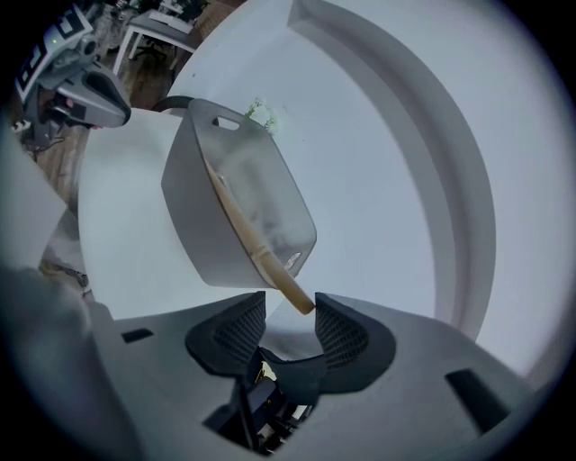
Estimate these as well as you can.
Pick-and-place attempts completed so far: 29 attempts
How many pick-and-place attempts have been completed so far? 29 attempts
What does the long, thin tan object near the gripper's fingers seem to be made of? It seems to be made of wood.
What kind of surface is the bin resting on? It is resting on a smooth, plain white surface.
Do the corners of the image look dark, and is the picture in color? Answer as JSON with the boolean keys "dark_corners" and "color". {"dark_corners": true, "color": true}
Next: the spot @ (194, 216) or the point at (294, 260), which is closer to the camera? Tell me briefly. The spot @ (194, 216) is nearer.
